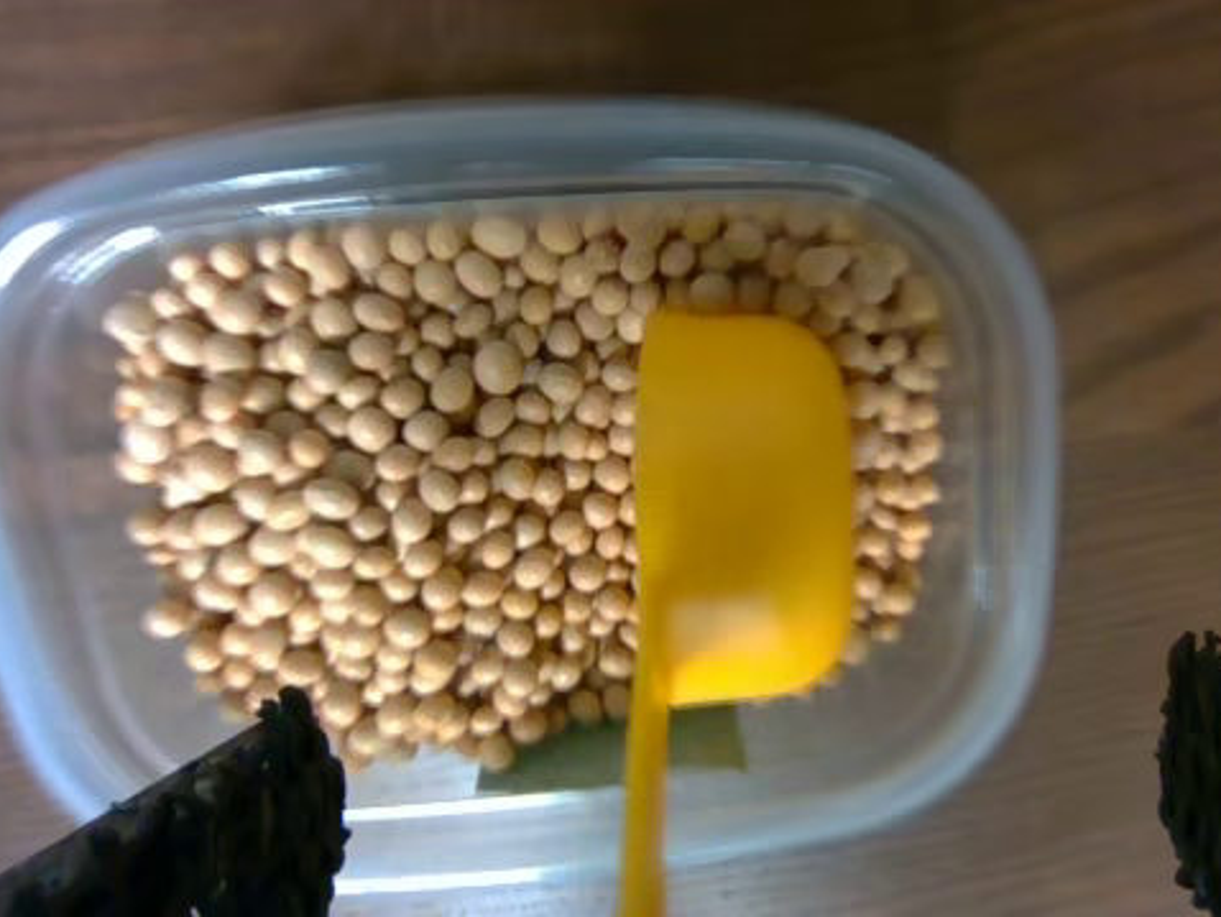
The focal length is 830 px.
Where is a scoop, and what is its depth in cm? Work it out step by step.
Location: (742, 458)
Opposite edges: (639, 614), (848, 621)
Size in pixels = √((848 - 639)² + (621 - 614)²) = 209 px
Physical size ≈ 3.3 cm
Depth = focal length × physical size / size in pixels = 830 × 3.3 / 209 = 13.1 cm
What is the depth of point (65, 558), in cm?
12.7
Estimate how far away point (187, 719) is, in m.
0.142
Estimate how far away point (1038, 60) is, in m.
0.183
